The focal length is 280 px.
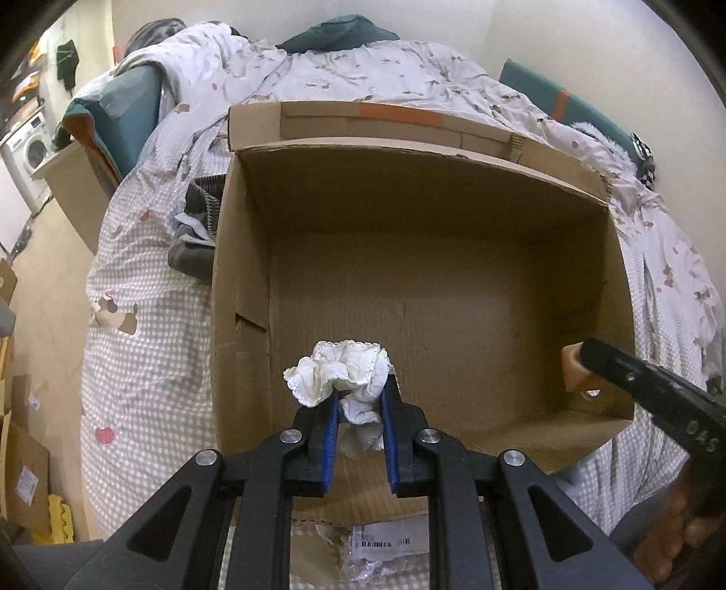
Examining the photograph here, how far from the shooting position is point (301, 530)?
0.491 ft

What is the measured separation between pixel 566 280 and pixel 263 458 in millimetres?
283

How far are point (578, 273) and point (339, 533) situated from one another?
0.293 m

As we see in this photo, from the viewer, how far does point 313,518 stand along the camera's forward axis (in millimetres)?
99

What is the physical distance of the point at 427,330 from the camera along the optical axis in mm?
220

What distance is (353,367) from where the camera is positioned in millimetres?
103

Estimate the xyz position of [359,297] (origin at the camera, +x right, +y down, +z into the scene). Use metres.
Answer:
(-0.001, -0.009, 0.219)

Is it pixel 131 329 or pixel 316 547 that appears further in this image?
pixel 131 329

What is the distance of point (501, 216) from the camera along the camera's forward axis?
0.641 feet

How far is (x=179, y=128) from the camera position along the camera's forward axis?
0.332 metres

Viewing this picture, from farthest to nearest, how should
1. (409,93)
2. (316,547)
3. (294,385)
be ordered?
(409,93)
(316,547)
(294,385)

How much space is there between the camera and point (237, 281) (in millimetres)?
134

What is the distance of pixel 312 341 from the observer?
0.208 metres

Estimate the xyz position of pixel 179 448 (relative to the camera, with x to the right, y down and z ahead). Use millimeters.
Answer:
(-141, 109, 165)

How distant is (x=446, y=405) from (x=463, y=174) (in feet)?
0.558

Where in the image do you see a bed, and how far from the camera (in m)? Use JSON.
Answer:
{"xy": [150, 318], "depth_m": 0.218}

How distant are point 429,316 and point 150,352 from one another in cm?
25.3

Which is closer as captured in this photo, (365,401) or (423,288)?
(365,401)
